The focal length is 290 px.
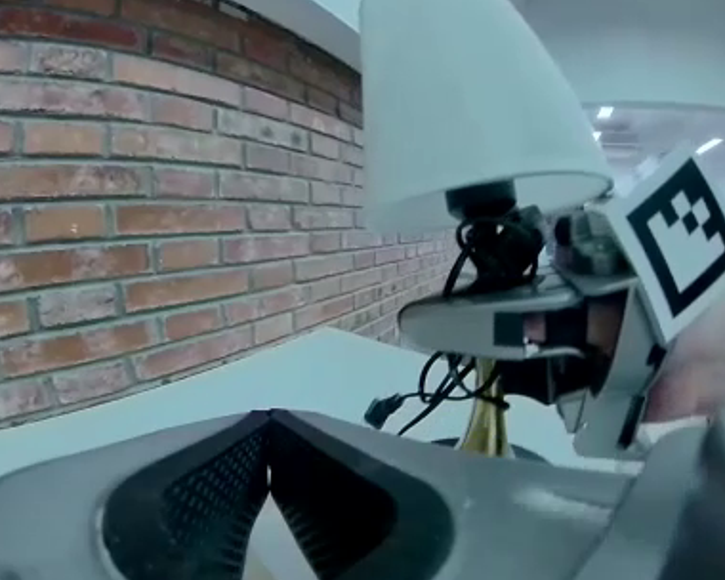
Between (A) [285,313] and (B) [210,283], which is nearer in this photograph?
(B) [210,283]

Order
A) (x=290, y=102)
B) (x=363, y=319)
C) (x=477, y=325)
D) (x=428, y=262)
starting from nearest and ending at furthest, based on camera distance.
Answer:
(x=477, y=325), (x=290, y=102), (x=363, y=319), (x=428, y=262)

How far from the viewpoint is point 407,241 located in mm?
1127

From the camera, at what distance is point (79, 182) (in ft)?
0.778

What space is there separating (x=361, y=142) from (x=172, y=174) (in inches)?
22.70

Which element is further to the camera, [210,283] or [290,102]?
[290,102]

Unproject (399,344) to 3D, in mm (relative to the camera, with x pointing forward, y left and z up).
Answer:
(1207, -155, -221)

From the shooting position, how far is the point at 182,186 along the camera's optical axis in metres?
0.369

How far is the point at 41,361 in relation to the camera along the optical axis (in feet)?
0.724

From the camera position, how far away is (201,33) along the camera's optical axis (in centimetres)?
33.4

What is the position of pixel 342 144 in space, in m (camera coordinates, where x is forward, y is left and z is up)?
(0.710, 0.038, 0.383)

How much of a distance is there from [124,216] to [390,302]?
88.6 cm

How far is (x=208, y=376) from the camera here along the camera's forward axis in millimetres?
444

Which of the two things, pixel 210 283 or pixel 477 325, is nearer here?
pixel 477 325

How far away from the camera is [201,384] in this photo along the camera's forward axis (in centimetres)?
41.9

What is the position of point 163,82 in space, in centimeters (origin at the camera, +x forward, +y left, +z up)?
(30.5, 28.6, 32.5)

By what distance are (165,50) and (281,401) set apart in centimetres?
59.4

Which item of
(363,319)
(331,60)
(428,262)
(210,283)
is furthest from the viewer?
(428,262)

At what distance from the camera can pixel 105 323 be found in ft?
0.975

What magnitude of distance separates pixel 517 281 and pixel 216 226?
438 millimetres

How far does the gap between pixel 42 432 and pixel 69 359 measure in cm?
11.1

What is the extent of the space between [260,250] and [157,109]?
0.312 metres

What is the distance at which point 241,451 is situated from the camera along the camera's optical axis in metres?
0.082
